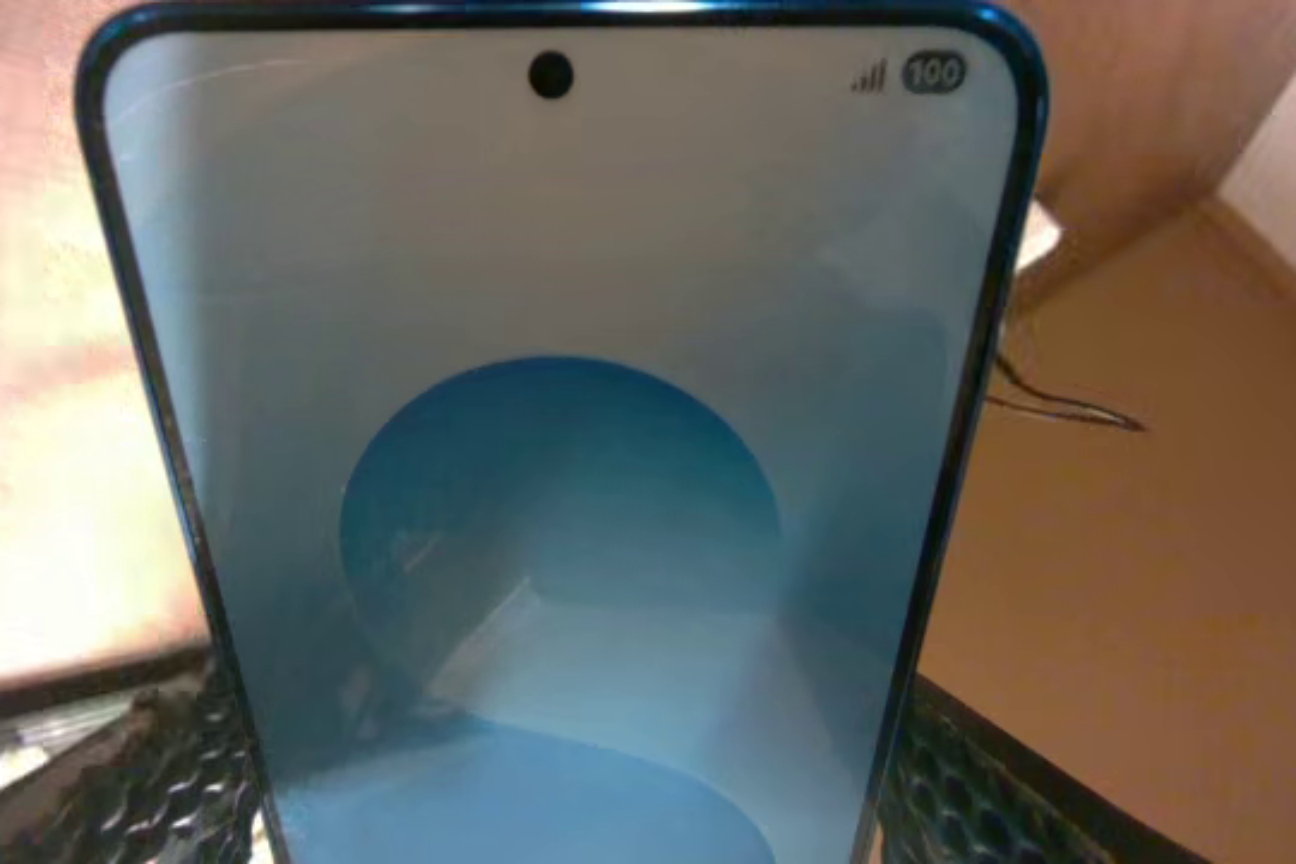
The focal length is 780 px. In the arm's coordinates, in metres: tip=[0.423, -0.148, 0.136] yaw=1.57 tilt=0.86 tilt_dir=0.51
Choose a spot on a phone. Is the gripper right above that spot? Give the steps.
Phone: pixel (562, 260)
Spot straight below the gripper: (574, 709)
Error right in the image ≈ 0.016 m
Error up in the image ≈ 0.046 m
Image right, in the arm's axes = (cos(yaw), sin(yaw)) = (cos(1.57), sin(1.57)) = (0.001, 1.000)
Image up, in the arm's axes = (-sin(yaw), cos(yaw)) = (-1.000, 0.001)
Move = error right * image right + error up * image up = 0.016 * (0.001, 1.000) + 0.046 * (-1.000, 0.001) = (-0.046, 0.016) m
New position = tip + move = (0.423, -0.148) + (-0.046, 0.016) = (0.377, -0.132) m
Distance to move = sqrt((-0.046)^2 + 0.016^2) = 0.049 m
Lined up (within 0.02 m)? 0.049 >= 0.02, so no
